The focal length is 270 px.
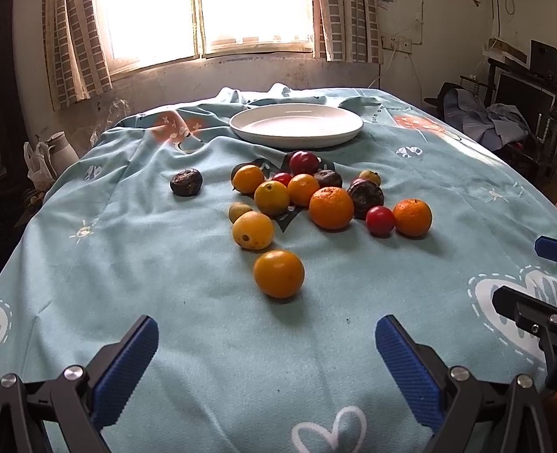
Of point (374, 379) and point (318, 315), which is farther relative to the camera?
point (318, 315)

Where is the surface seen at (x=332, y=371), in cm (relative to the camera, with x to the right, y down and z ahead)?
(3.5, 9.0, 14.9)

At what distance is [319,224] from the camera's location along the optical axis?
0.270 meters

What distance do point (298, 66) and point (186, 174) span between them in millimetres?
1123

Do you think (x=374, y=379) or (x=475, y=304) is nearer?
(x=374, y=379)

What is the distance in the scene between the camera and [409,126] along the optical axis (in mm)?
529

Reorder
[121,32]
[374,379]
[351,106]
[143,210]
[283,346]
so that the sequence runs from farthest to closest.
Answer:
[121,32], [351,106], [143,210], [283,346], [374,379]

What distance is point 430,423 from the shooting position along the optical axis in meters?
0.055

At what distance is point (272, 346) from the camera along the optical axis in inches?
6.68

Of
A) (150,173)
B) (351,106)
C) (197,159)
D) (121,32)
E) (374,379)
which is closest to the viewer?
(374,379)

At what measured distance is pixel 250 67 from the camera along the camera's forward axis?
1.140 metres

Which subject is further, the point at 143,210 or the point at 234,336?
the point at 143,210

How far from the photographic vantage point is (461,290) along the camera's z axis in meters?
0.191

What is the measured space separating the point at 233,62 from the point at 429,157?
1078mm

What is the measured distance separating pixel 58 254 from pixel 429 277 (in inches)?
16.06

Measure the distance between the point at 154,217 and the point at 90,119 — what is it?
1286 millimetres

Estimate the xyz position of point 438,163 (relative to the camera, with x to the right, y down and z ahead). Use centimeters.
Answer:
(27.0, -10.9, 38.8)

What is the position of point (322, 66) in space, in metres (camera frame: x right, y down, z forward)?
(0.227, -0.809, 1.175)

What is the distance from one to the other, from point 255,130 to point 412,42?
130.5 centimetres

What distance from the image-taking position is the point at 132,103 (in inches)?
43.84

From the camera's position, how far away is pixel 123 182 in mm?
363

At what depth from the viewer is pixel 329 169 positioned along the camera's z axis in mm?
368

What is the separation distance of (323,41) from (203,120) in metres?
0.860
